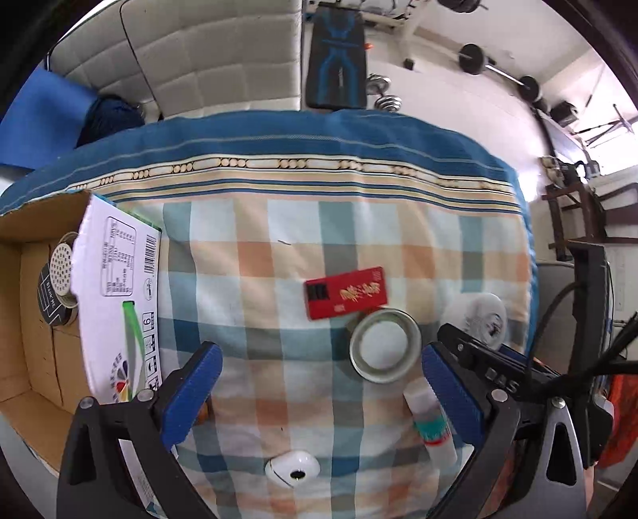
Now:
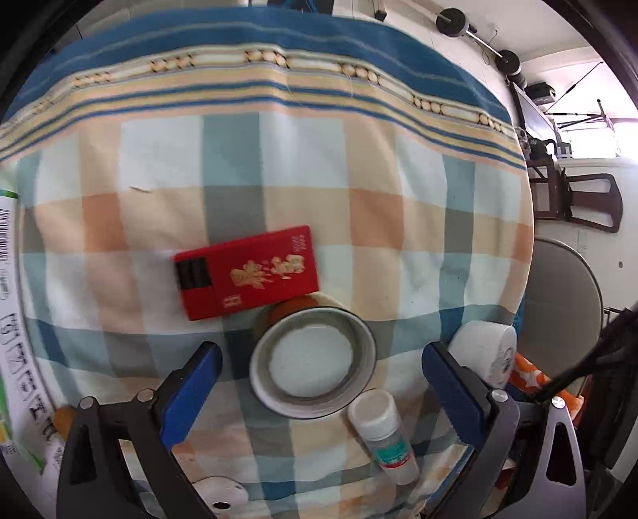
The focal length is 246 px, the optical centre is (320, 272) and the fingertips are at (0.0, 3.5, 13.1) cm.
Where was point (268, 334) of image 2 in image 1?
[359, 327]
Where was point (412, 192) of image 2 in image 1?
[438, 244]
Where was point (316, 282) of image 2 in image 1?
[386, 298]
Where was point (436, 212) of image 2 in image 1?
[455, 254]
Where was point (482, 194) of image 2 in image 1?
[488, 237]
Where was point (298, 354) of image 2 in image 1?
[377, 339]
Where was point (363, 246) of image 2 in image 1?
[411, 277]
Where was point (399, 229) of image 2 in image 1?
[431, 266]
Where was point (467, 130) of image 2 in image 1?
[474, 195]
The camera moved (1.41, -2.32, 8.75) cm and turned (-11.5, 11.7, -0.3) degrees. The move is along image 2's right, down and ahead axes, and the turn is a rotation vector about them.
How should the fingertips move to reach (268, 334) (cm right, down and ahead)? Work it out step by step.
Match in image 1: (359, 327)
Lens distortion: small
Without the rotation = (359, 327) rotated by (11.5, -11.7, 0.3) degrees = (308, 276)
Parallax in y = 276 - 334 = -58 px
Pixels from centre = 276 - 272 = 4 px
Depth = (focal length * move down - pixels from centre * move ahead) / parallax = (246 * (-2.32) - 4 * 8.75) / (-58) = (-570.72 - 35) / (-58) = -605.72 / (-58) = 10.4 cm
Right of the camera: about -2.3 cm
Down from the camera: about 2.8 cm
Offset = (right, down, depth) - fingertips = (-2.3, 2.8, 10.4) - (0.0, 3.5, 13.1) = (-2.3, -0.7, -2.7) cm
Would the fingertips close on that exact spot? maybe
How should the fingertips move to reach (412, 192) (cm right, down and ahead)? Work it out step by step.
Match in image 1: (438, 244)
Lens distortion: too large to triangulate
Depth by eye: about 12.1 cm
Right of the camera: about 4.9 cm
Down from the camera: about -4.3 cm
Offset = (right, down, depth) - fingertips = (4.9, -4.3, 12.1) - (0.0, 3.5, 13.1) = (4.9, -7.8, -1.0) cm
Would the fingertips close on that exact spot? no
